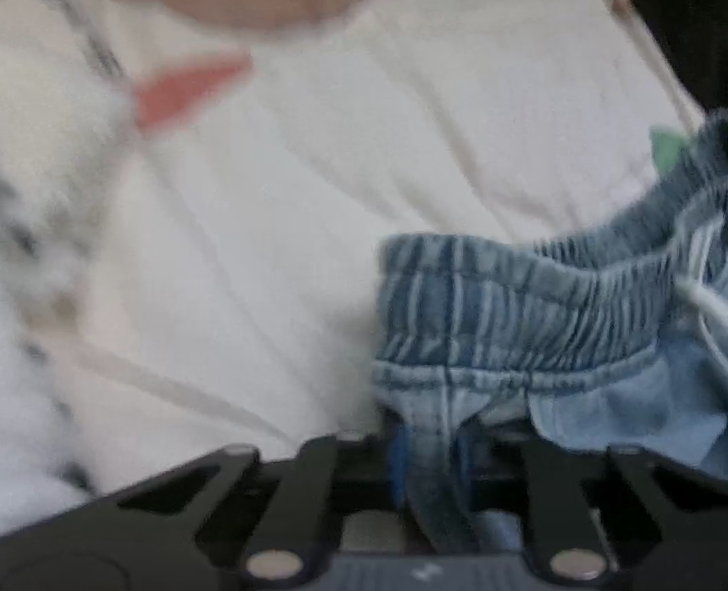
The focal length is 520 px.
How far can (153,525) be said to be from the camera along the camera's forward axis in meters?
0.067

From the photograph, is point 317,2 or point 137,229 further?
point 317,2

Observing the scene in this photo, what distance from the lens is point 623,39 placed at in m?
0.289

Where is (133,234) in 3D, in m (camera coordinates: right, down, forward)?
(-0.069, -0.018, 0.144)

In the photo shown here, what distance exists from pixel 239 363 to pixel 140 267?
1.60 inches

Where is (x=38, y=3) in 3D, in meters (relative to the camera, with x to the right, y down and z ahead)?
(-0.143, -0.121, 0.163)

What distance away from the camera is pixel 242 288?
0.495 feet

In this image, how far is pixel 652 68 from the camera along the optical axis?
28.6cm

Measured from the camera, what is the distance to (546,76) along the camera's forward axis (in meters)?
0.242

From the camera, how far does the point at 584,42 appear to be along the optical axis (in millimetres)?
270

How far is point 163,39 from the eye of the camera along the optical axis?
17.6 cm

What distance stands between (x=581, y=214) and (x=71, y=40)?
0.225 m

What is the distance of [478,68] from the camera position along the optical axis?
0.225 meters

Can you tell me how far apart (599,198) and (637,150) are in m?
0.056

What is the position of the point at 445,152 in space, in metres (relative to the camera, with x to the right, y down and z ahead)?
(0.031, -0.056, 0.197)

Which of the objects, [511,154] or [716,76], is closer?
[511,154]

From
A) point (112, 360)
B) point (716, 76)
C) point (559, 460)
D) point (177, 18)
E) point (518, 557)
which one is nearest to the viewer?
point (518, 557)

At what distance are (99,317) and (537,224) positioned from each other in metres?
0.162

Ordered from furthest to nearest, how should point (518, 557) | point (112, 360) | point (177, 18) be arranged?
1. point (177, 18)
2. point (112, 360)
3. point (518, 557)

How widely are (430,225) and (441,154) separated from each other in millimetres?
35

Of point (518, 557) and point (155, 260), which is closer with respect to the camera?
point (518, 557)

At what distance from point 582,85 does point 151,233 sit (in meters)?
0.230

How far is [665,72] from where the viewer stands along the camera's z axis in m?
0.285
